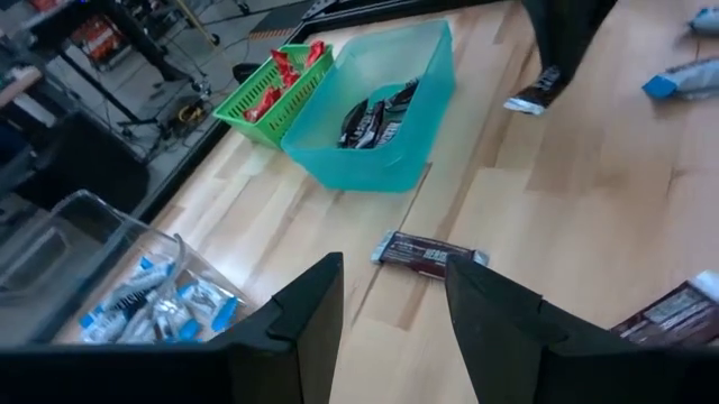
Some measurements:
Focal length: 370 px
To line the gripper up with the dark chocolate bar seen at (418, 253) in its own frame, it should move 1 inch right and 3 inches down.
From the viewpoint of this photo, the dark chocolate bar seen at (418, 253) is 11 inches away.
